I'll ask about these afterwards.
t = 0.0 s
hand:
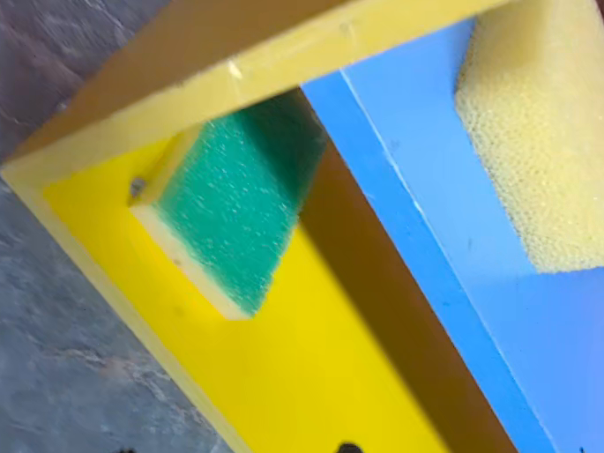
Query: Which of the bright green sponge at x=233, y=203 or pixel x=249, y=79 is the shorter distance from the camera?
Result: Pixel x=249, y=79.
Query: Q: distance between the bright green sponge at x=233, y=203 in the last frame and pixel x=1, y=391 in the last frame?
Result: About 0.112 m.
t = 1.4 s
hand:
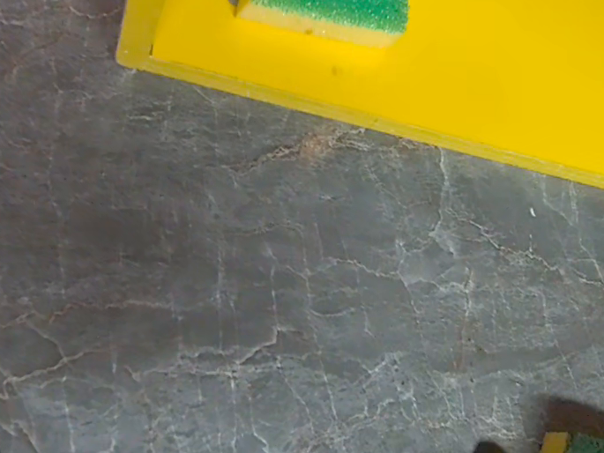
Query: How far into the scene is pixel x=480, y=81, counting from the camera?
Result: About 0.277 m.
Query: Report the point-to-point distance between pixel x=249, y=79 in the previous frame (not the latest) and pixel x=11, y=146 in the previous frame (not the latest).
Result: About 0.123 m.
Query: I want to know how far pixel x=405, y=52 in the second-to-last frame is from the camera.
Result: About 0.158 m.
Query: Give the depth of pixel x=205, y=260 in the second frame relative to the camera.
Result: About 0.225 m.
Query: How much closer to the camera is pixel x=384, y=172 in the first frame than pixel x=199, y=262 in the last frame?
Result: 0.079 m.
